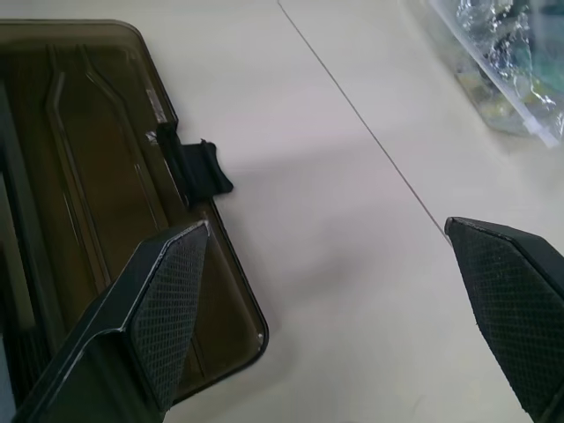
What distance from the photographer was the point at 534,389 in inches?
2.60

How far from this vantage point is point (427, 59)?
351mm

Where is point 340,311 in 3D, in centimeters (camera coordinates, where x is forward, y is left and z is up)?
(19.0, -3.4, -5.5)

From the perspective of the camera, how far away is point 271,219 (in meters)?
0.20

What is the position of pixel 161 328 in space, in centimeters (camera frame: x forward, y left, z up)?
(6.8, 2.3, -2.3)

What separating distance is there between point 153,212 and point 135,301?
4.80 inches

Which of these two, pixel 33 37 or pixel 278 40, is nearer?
pixel 33 37

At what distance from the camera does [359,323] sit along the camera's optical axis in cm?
18.9

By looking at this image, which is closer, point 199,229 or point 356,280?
point 199,229

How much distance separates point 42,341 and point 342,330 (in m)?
0.14

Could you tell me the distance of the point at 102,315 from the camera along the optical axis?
5.9 cm

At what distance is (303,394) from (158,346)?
117mm

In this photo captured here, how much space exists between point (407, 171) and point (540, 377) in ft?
0.72

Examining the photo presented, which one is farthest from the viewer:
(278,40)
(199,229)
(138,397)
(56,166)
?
(278,40)

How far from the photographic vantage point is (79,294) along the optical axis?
0.14m

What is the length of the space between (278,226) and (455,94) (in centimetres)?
25.6

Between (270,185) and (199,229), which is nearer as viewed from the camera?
(199,229)

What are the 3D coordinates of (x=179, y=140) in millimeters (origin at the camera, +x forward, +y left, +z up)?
(202, 58, 41)

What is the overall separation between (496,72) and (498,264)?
29.5 centimetres

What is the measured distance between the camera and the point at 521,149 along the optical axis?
0.34m

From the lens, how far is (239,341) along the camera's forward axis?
162 millimetres

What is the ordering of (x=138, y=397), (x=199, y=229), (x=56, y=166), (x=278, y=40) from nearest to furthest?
(x=138, y=397), (x=199, y=229), (x=56, y=166), (x=278, y=40)

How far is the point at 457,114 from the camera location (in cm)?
33.0
